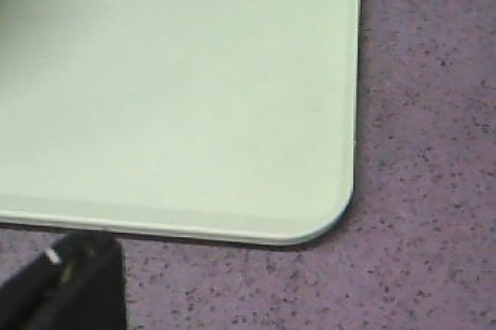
To protect a centred gripper from the tray near <83, 59>, on which side should a bumper pad go, left or right? left
After the wrist spins the camera 360 degrees about its viewing axis, where does the tray near <83, 59> appear, left or right? left
